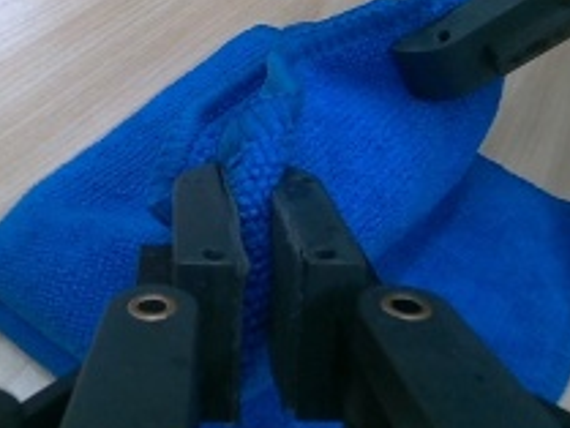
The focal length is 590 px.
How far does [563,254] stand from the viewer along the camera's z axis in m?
0.21

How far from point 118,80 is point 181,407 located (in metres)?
0.18

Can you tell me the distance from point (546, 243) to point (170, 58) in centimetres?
14.8

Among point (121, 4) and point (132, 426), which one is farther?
point (121, 4)

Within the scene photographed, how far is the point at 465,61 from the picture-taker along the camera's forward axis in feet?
0.43

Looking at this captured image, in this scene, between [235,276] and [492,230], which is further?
[492,230]

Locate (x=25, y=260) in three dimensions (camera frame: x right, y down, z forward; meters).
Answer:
(-0.058, 0.011, 0.125)

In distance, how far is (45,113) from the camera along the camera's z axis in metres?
0.20

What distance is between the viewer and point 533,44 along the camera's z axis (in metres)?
0.14

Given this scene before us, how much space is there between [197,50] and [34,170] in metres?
0.09

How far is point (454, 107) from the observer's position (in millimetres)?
145

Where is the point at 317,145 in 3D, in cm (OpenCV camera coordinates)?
(0.6, -1.3, 11.3)

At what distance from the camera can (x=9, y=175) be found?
0.18 metres

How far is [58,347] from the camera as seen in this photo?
5.92 inches

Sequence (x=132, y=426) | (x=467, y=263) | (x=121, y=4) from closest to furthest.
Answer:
1. (x=132, y=426)
2. (x=467, y=263)
3. (x=121, y=4)

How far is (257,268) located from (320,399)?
2.2 centimetres

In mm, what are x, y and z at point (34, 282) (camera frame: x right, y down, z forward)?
(-55, 15, 123)

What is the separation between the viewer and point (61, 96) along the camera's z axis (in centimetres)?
20.2

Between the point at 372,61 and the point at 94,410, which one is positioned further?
the point at 372,61

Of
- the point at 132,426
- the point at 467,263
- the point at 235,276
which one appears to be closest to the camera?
the point at 132,426

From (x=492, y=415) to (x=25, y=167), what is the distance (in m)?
0.17

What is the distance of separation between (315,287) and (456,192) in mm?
155

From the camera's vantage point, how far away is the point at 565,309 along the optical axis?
0.672ft
